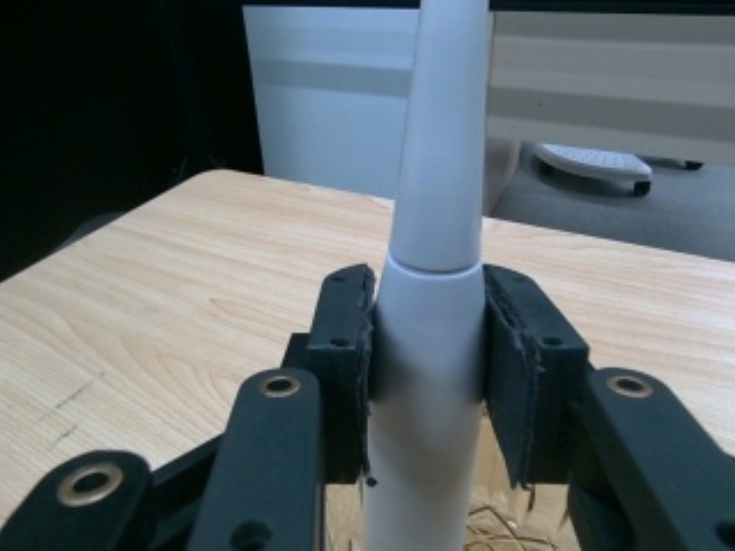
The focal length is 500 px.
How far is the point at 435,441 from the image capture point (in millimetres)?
94

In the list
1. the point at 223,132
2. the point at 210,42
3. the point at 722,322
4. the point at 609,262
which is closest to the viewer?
the point at 722,322

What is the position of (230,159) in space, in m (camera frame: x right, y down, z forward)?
(-0.382, -0.326, 1.410)

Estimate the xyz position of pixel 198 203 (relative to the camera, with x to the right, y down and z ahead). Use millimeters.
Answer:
(-155, -67, 463)

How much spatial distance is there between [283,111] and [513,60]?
69.2cm

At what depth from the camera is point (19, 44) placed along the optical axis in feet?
3.560

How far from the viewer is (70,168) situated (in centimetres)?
127.2

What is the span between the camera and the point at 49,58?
3.738ft

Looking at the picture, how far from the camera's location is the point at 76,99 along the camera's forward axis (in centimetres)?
121.7

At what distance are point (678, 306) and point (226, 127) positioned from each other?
1267 mm

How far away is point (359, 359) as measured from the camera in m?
0.078

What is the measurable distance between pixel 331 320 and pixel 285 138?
5.178ft

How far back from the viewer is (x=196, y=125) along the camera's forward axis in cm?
131.9

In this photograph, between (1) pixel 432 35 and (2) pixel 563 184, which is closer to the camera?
(1) pixel 432 35

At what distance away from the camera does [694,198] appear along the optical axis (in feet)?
5.407

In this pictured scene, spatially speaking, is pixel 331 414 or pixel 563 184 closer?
pixel 331 414

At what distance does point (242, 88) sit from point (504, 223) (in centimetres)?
105.8

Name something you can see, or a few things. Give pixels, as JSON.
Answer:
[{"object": "amber glass cup", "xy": [497, 520]}]
